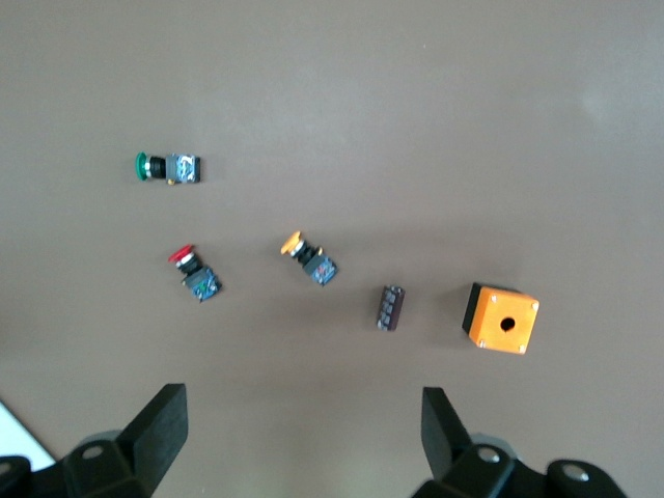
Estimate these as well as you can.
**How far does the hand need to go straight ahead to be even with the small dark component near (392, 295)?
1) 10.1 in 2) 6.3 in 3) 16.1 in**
3)

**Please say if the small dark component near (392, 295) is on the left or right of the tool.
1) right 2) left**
1)

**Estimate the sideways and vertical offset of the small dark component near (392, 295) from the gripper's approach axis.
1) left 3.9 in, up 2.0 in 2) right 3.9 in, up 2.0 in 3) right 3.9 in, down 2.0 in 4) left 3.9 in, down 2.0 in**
3)

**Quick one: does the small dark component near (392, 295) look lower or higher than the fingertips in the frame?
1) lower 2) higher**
2)

